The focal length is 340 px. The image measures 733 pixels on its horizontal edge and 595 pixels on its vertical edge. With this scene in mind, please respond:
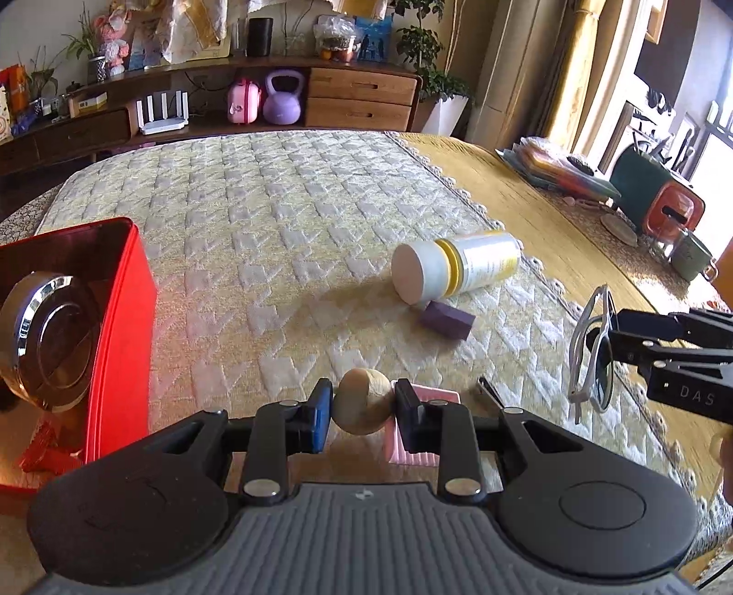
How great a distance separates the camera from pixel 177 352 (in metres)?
0.197

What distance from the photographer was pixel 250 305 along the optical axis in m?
0.234

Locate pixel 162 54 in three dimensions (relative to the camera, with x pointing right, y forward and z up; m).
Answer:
(-0.954, 1.093, 1.199)

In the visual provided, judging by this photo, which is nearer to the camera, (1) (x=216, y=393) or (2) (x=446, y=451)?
(2) (x=446, y=451)

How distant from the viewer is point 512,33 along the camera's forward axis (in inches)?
46.23

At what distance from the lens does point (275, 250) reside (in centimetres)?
27.9

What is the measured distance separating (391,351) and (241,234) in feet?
0.556

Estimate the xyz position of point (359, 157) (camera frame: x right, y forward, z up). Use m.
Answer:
(-0.005, 0.440, 0.202)

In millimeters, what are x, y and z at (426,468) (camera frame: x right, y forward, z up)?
(35, 171, -90)

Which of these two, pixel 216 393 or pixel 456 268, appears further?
pixel 456 268

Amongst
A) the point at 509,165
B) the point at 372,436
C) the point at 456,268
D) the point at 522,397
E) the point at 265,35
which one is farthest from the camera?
the point at 265,35

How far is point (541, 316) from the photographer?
275 millimetres

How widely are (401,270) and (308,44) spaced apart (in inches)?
69.13

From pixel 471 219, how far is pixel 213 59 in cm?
159.5

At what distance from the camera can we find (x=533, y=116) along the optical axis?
55.77 inches

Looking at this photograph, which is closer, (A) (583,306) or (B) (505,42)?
(A) (583,306)

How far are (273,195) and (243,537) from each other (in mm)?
341

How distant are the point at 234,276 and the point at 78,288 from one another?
0.127 metres

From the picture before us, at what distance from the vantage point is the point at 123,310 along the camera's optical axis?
0.153 meters

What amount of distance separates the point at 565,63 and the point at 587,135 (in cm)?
42.0

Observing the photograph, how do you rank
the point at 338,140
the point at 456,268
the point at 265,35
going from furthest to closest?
the point at 265,35, the point at 338,140, the point at 456,268

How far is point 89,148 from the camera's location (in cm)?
111.4

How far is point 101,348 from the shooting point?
0.392 ft
